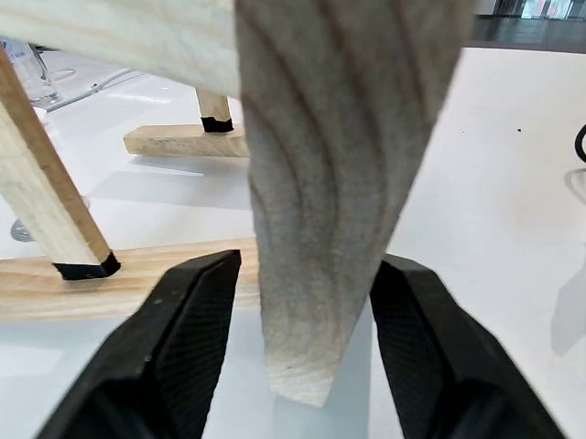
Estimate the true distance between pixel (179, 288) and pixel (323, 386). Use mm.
Straight line: 65 mm.
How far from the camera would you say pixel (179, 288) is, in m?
Somewhere near 0.067 m.
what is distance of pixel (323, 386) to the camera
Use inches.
Pixel (323, 386) sits about 3.9 in away.
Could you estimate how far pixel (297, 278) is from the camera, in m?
I'd say 0.067 m.
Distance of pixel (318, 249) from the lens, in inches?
Around 2.4 in.
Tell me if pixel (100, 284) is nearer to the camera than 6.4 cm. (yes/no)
No.
